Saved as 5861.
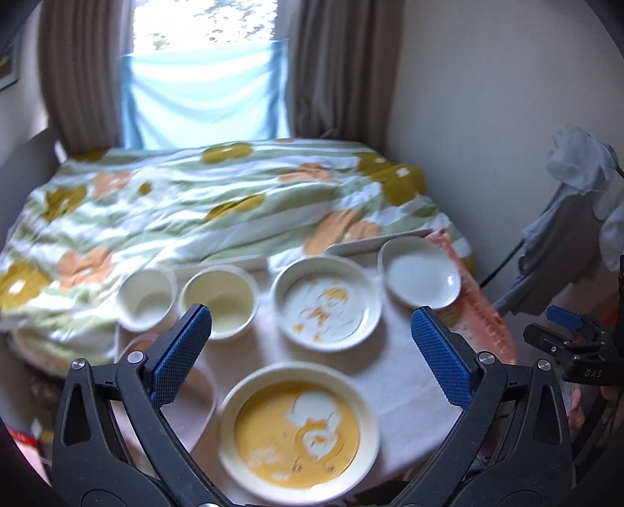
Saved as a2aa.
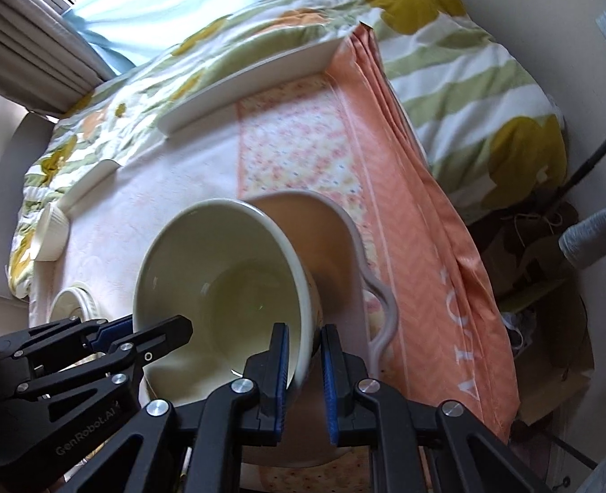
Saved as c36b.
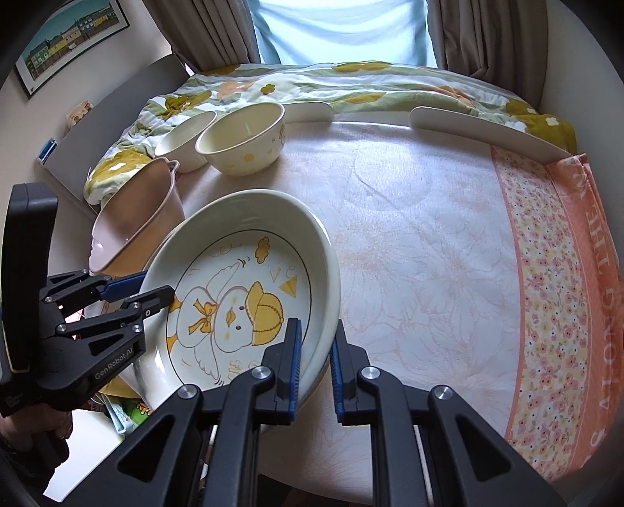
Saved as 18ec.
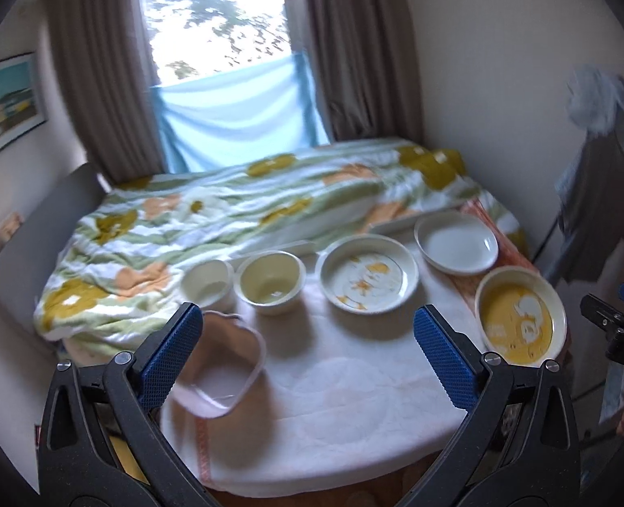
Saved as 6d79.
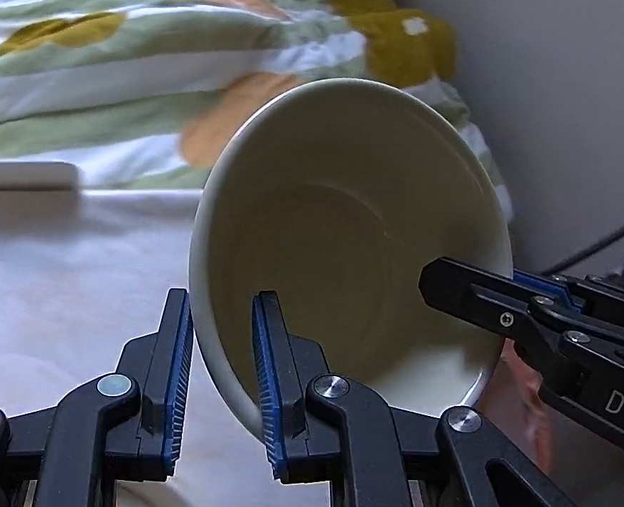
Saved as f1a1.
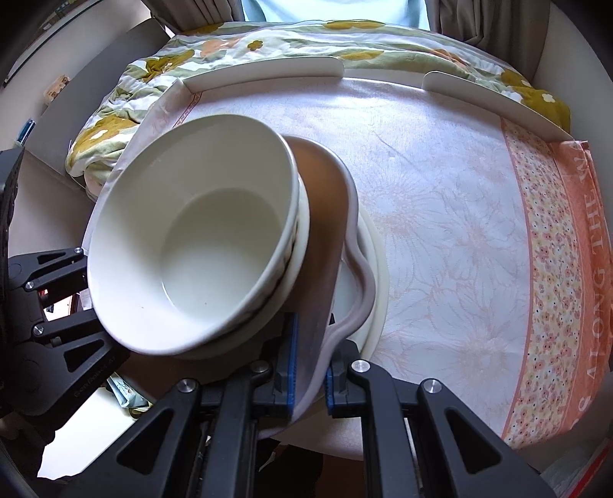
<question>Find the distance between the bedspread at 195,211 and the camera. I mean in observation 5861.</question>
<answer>about 30in</answer>
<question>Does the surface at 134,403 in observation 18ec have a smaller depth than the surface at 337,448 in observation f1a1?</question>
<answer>yes</answer>
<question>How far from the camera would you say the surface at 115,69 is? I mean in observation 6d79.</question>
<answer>about 21in</answer>
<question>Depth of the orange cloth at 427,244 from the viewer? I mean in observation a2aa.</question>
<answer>about 7in</answer>
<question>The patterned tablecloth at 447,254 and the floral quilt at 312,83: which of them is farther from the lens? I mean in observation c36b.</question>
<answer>the floral quilt</answer>
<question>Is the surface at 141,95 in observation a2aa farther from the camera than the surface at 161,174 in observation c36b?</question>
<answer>yes</answer>
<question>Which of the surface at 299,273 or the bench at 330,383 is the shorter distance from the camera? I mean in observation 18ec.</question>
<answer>the bench at 330,383</answer>
